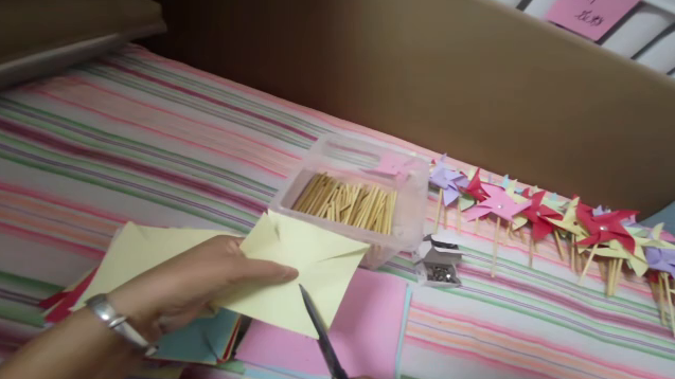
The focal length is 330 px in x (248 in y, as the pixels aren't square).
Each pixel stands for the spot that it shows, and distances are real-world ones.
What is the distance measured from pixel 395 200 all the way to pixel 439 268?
14.4 centimetres

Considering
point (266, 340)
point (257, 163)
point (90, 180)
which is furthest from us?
point (257, 163)

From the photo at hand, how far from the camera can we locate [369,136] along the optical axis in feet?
2.213

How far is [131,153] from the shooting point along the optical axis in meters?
0.479

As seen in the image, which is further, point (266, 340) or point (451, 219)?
point (451, 219)

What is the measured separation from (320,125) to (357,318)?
18.38 inches

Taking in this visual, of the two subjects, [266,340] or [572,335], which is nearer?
[266,340]

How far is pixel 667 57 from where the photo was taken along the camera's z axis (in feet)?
2.059

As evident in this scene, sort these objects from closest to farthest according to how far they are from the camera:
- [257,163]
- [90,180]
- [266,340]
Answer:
[266,340] < [90,180] < [257,163]

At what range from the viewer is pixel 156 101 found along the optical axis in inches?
22.80

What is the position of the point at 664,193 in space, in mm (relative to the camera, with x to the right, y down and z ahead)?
(794, 17, 717)

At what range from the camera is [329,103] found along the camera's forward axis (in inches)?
31.93

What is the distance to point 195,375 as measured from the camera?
30.9 cm

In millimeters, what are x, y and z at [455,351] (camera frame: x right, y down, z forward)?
(133, 239, 374)

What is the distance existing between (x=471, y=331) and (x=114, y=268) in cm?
38.6

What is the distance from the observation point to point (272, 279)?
26.4 cm

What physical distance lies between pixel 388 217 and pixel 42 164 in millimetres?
430

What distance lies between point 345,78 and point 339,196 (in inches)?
17.25

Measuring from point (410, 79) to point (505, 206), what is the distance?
0.418 m

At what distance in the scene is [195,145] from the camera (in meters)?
0.522

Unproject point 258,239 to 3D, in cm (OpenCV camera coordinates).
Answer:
(-6.2, 5.3, 28.2)

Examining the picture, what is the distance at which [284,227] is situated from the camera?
0.291m
